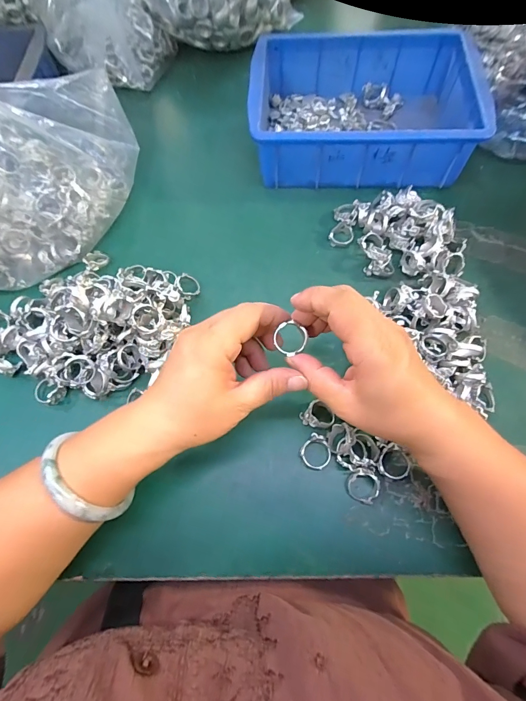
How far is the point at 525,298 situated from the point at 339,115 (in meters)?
0.31

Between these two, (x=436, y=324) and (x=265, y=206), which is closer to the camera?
(x=436, y=324)

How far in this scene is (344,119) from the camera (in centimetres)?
44.3

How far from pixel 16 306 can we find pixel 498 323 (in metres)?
0.47

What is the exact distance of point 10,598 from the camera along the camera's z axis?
21.7cm

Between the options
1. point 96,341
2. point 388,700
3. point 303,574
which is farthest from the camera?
point 96,341

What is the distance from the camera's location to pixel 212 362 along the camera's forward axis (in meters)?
0.22

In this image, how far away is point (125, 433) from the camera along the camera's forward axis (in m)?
0.22

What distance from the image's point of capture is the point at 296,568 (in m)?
0.27

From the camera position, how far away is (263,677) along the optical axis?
174 mm

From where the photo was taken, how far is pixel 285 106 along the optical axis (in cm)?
45.5

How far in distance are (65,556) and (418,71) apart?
619 millimetres

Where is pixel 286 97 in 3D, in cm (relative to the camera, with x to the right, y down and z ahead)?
(3.1, -33.3, 45.9)

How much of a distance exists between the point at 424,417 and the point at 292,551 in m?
0.15

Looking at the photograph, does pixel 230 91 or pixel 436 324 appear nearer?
pixel 436 324

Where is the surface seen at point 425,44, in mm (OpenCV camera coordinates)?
(190, -358, 409)

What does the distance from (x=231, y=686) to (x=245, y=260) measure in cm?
34.2

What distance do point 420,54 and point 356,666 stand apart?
1.913 ft

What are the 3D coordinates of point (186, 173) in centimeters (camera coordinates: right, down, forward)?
(-9.7, -22.2, 43.9)

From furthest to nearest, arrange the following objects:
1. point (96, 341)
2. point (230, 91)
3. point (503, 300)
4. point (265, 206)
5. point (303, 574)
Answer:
point (230, 91) > point (265, 206) > point (503, 300) > point (96, 341) > point (303, 574)

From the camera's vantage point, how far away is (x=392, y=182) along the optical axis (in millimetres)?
393

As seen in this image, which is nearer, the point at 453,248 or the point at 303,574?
the point at 303,574

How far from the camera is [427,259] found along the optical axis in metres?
0.35
